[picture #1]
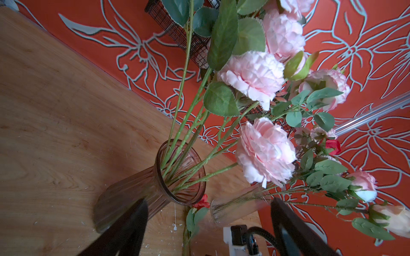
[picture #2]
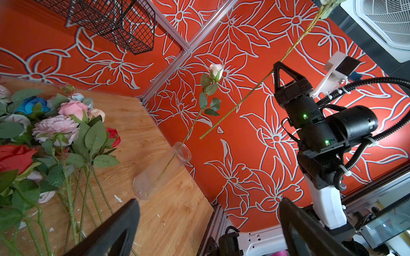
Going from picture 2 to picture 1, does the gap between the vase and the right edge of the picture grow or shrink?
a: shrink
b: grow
a
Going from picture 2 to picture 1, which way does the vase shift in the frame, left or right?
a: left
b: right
b
